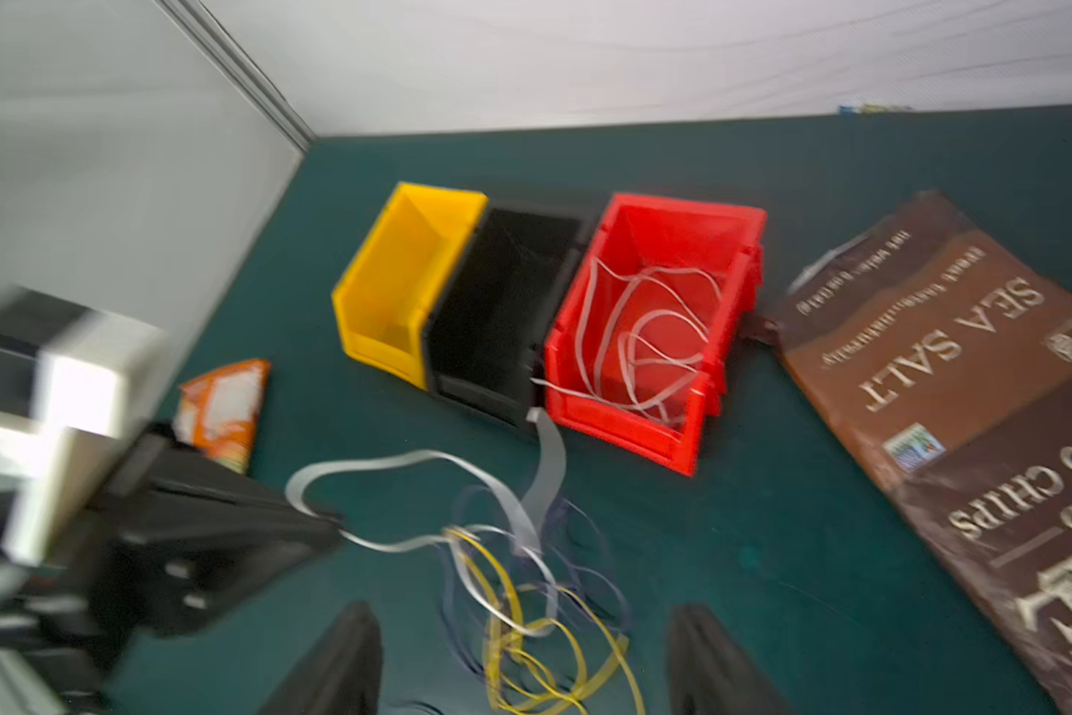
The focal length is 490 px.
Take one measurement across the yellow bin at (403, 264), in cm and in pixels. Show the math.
Physical span: about 18.7 cm
Opposite edges: (371, 365), (429, 187)
Apparent span = sqrt((429 - 371)^2 + (365 - 187)^2) = 187 px
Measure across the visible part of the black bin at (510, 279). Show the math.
Physical span: about 18.2 cm
Opposite edges: (469, 408), (529, 210)
Apparent span = sqrt((529 - 469)^2 + (408 - 210)^2) = 207 px
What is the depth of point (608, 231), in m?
0.407
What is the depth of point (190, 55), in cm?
68.7
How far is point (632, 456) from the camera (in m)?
0.406
